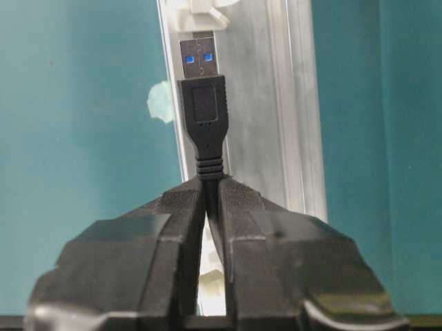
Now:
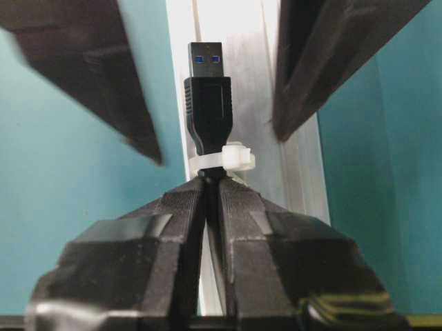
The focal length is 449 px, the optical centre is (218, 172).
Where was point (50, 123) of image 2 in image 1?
out of view
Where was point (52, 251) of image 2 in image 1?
[18, 106]
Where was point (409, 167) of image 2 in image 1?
[400, 16]
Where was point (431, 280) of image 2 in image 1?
[412, 135]
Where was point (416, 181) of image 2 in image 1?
[406, 31]
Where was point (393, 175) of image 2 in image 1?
[383, 25]
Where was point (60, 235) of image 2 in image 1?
[25, 88]
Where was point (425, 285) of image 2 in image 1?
[406, 140]
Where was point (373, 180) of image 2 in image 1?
[363, 30]
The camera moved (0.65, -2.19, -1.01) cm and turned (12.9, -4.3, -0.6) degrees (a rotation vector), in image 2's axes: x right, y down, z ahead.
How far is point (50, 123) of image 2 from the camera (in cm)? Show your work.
Same point in image 1: out of view, so can't triangulate
Depth by eye ≈ 21.3 cm
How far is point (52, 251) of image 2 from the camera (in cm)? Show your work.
Same point in image 1: (18, 106)
Lens distortion: small
Without the rotation = (18, 106) rotated by (-12.9, 4.3, 0.6) degrees = (59, 206)
Shift in y = 206 − 251 = -45 px
Pixels from centre = 206 − 172 = 34 px
Depth = (focal length × move down − pixels from centre × move ahead) / shift = (449 × (-2.19) − 34 × (-1.01)) / (-45) = (-983.31 − (-34.34)) / (-45) = -948.97 / (-45) = 21.1 cm
